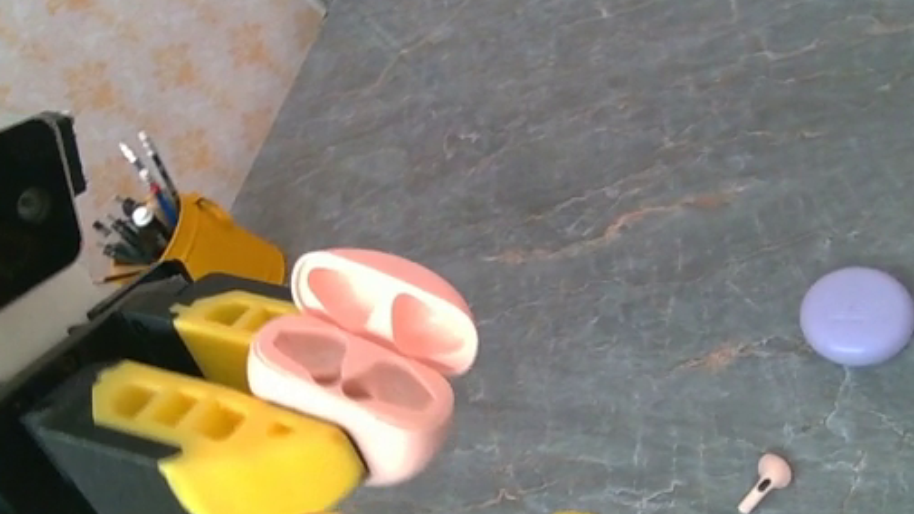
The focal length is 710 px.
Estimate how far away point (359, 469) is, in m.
0.16
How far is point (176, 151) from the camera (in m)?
0.78
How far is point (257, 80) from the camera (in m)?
0.84
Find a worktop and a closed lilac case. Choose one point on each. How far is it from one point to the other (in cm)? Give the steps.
Worktop: pixel (675, 67), depth ≈ 48.2 cm
Closed lilac case: pixel (856, 314), depth ≈ 33.5 cm
Difference in the image plane ≈ 16.6 cm
Depth difference = 48.2 − 33.5 = 14.7 cm
Straight-line distance = √(difference in the image plane² + depth difference²) = √(16.6² + 14.7²) = 22.2 cm
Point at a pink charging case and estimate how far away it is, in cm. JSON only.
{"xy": [359, 366], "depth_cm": 16.0}
